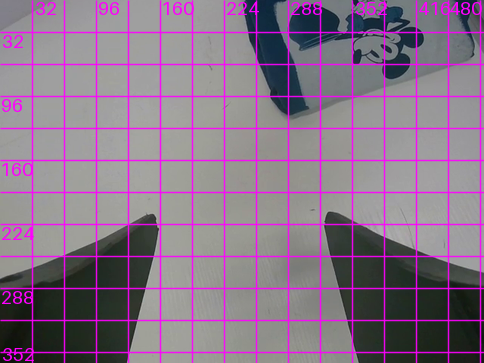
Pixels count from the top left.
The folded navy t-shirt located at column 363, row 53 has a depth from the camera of 0.311 m.
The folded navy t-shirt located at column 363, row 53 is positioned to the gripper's right.
